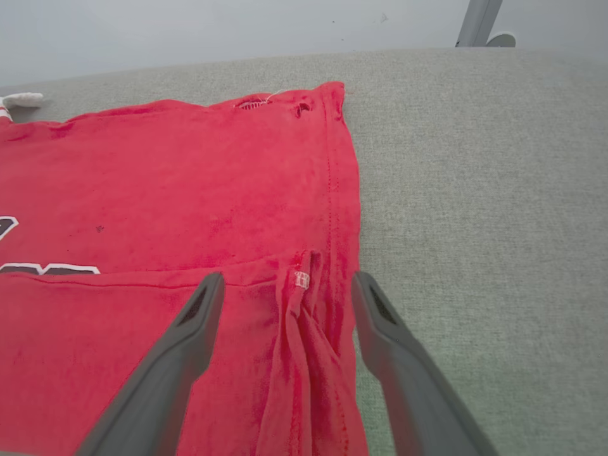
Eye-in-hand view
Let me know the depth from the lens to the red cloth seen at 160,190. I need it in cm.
20.6 centimeters
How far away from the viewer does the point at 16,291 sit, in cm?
16.5 centimeters
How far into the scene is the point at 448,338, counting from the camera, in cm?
15.9 centimeters
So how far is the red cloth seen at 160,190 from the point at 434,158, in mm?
188 millimeters
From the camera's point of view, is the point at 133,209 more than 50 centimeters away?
no
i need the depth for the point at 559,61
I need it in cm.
28.2 centimeters
